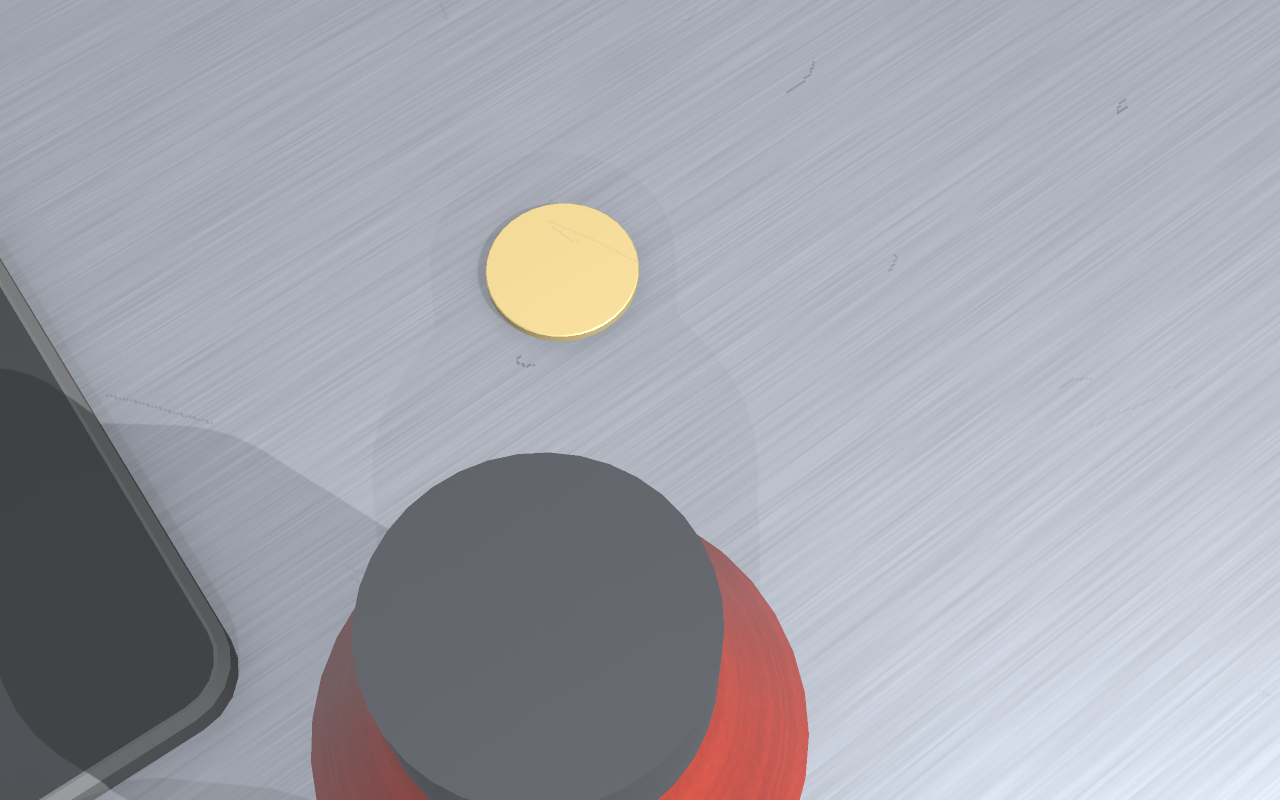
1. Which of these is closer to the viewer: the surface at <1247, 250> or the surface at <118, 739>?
the surface at <118, 739>
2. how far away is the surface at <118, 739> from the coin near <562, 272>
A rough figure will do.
10 cm
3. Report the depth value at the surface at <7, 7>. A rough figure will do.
30 cm
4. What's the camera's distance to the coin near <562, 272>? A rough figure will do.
27 cm
